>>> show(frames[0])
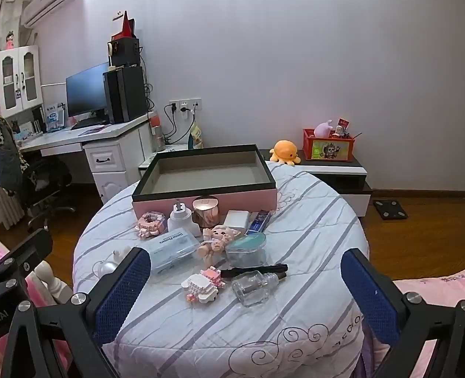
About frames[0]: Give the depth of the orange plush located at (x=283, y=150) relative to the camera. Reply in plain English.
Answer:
I'd say 134.9 cm.
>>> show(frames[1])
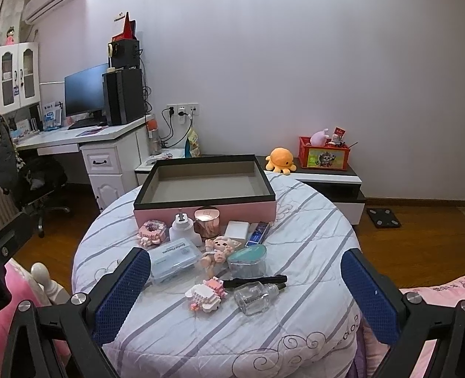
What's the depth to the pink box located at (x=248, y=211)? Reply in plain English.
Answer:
The pink box located at (x=248, y=211) sits about 44.2 cm away.
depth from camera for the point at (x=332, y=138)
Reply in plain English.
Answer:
It's about 151.2 cm away.
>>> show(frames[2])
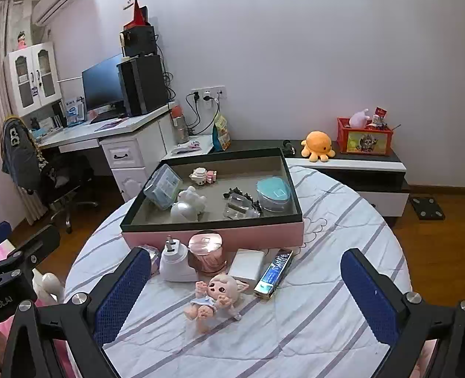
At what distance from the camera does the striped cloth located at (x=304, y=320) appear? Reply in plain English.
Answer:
Depth: 22.2 cm.
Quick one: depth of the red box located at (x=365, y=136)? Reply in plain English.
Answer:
113.3 cm from the camera.
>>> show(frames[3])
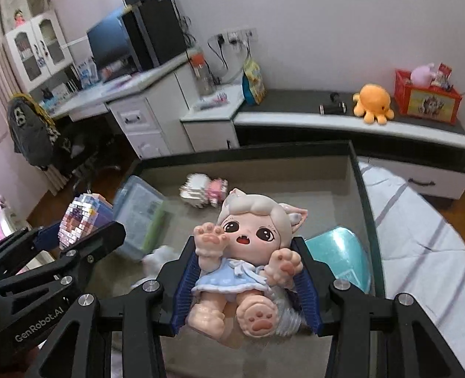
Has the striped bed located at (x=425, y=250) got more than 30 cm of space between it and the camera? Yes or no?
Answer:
no
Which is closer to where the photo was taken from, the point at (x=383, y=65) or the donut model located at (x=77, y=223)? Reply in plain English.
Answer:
The donut model located at (x=77, y=223).
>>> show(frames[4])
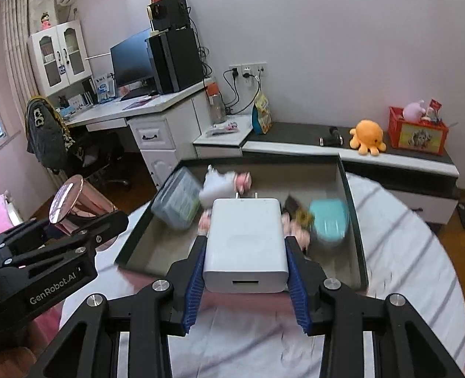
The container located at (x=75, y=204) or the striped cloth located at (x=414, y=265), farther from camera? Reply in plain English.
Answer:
The farther one is the striped cloth.
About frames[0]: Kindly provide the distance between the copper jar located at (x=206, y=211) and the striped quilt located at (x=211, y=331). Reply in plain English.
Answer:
About 20.3 cm.
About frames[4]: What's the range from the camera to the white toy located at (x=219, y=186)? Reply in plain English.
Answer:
It's roughly 33.1 cm from the lens.
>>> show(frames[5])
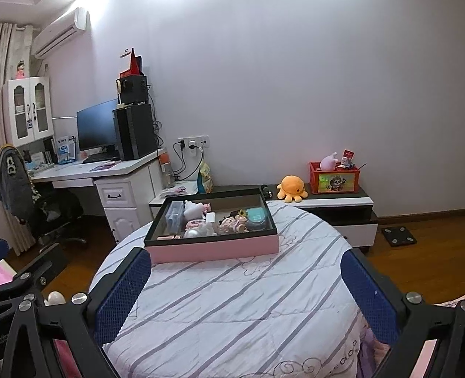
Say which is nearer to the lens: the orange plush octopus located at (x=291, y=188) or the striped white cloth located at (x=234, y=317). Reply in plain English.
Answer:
It's the striped white cloth.
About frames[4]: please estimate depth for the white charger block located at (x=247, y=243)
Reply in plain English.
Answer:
Depth: 10.9 cm.
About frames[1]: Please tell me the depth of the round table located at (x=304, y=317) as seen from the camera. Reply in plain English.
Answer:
Roughly 25.7 cm from the viewpoint.
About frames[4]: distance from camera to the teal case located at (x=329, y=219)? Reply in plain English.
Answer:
It's 25.8 cm away.
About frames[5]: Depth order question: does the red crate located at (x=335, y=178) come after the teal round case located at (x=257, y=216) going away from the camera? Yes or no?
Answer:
yes
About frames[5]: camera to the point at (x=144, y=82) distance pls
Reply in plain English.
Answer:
146.7 cm.
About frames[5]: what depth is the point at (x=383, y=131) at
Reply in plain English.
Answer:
140.9 cm from the camera.
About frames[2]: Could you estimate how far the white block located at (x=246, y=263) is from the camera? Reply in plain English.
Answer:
Maybe 29.0 cm.
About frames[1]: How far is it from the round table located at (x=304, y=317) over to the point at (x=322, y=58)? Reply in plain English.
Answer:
About 158.6 cm apart.
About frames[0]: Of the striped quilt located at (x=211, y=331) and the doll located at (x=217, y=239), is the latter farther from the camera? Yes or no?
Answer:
yes
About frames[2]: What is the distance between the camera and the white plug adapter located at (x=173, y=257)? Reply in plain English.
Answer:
I'd estimate 28.1 cm.
